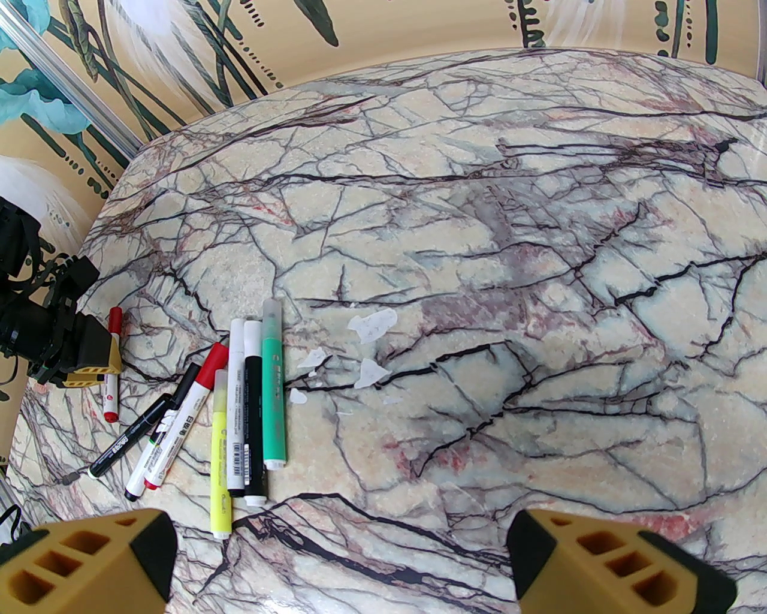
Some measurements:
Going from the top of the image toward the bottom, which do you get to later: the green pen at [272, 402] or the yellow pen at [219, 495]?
the yellow pen
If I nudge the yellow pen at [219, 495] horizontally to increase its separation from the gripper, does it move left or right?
left
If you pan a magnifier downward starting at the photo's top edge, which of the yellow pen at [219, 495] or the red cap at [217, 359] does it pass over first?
the red cap
